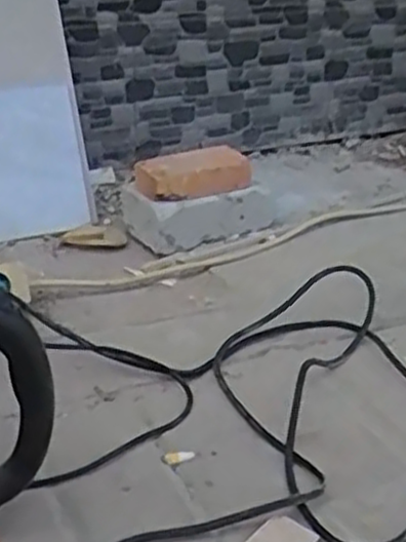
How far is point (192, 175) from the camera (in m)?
1.120
